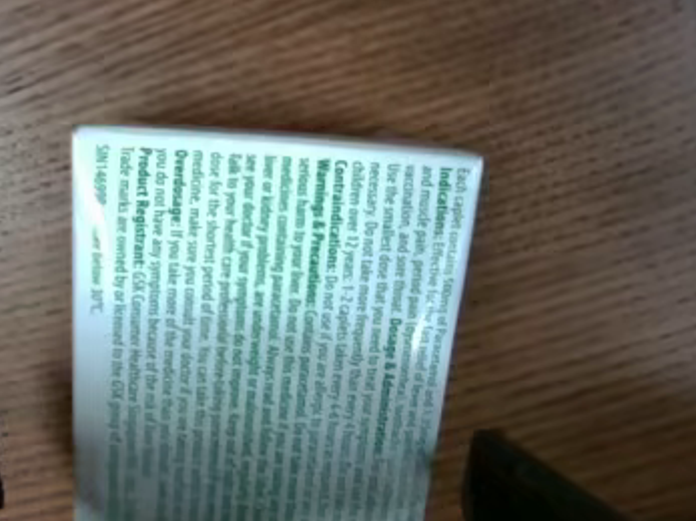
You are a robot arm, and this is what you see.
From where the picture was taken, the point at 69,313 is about 10.7 cm away.
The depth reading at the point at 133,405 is 8.4 cm.
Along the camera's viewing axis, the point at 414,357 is 9.3 cm out.
